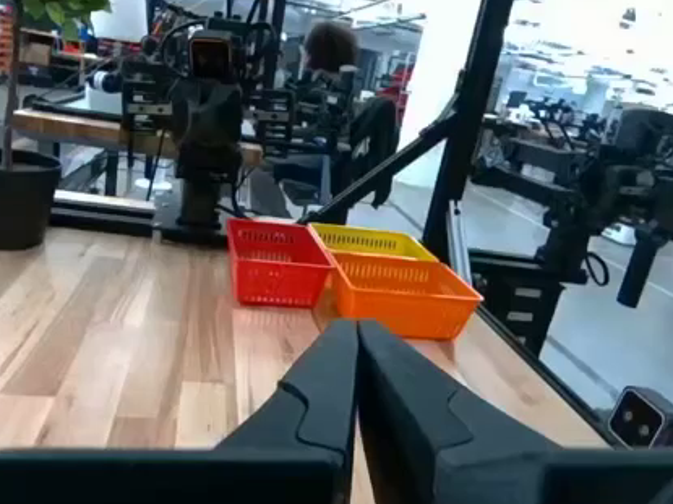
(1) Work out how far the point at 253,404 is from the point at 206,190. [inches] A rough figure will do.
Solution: That's roughly 16 inches.
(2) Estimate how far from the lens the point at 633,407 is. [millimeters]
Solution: The depth is 442 millimeters.
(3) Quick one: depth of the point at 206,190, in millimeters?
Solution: Maybe 742 millimeters.
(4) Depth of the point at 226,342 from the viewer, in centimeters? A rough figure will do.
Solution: Its depth is about 51 centimeters.
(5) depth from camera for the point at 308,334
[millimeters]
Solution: Around 554 millimeters.
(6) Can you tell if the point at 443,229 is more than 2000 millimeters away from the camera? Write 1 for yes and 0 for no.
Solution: 0
